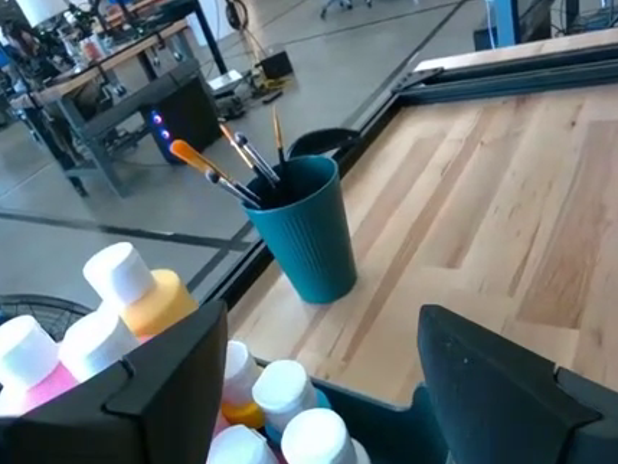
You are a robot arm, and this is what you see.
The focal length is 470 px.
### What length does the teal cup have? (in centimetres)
11.9cm

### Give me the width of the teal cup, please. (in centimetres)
6.6cm

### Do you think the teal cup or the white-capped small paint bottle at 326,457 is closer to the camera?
the white-capped small paint bottle

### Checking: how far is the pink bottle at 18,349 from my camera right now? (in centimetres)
19.5cm

